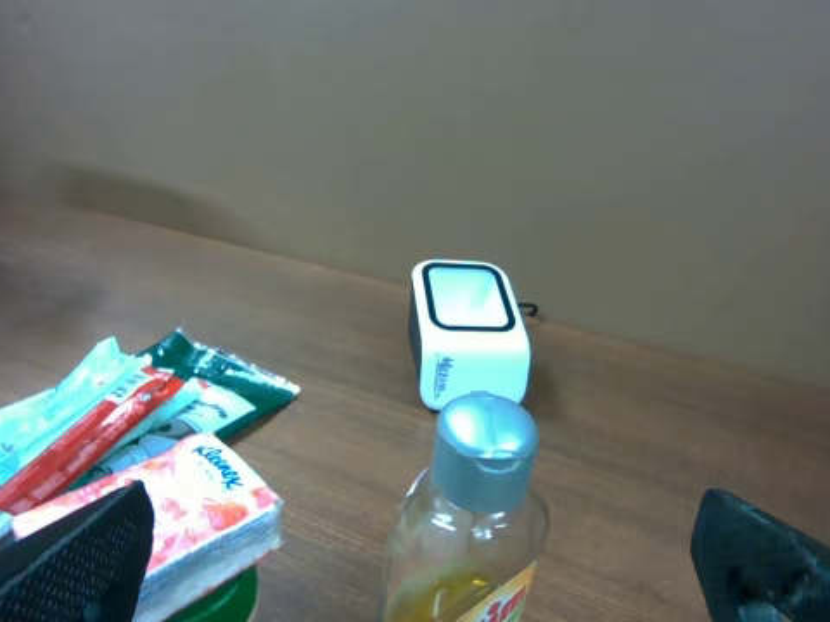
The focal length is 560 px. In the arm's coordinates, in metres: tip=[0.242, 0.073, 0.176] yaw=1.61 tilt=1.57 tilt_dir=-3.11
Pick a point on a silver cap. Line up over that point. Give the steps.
Silver cap: at (485, 448)
Going straight down, the gripper lands: below the image
Error right in the image ≈ 0.021 m
Error up in the image ≈ 0.061 m
Image right, in the arm's axes = (cos(yaw), sin(yaw)) = (cos(1.61), sin(1.61)) = (-0.039, 0.999)
Image up, in the arm's axes = (-sin(yaw), cos(yaw)) = (-0.999, -0.039)
Move = error right × image right + error up × image up = 0.021 × (-0.039, 0.999) + 0.061 × (-0.999, -0.039) = (-0.062, 0.019) m
New position = tip + move = (0.242, 0.073) + (-0.062, 0.019) = (0.180, 0.092) m
Length of the move = √((-0.062)² + 0.019²) = 0.065 m
Lined up before the move (within 0.02 m)? 0.065 ≥ 0.02, so no
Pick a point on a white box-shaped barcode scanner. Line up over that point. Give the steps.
White box-shaped barcode scanner: at (469, 337)
Going straight down, the gripper lands: below the image
Error right in the image ≈ 0.050 m
Error up in the image ≈ 0.325 m
Image right, in the arm's axes = (cos(yaw), sin(yaw)) = (cos(1.61), sin(1.61)) = (-0.039, 0.999)
Image up, in the arm's axes = (-sin(yaw), cos(yaw)) = (-0.999, -0.039)
Move = error right × image right + error up × image up = 0.050 × (-0.039, 0.999) + 0.325 × (-0.999, -0.039) = (-0.327, 0.037) m
New position = tip + move = (0.242, 0.073) + (-0.327, 0.037) = (-0.085, 0.110) m
Length of the move = √((-0.327)² + 0.037²) = 0.329 m
Lined up before the move (within 0.02 m)? 0.329 ≥ 0.02, so no
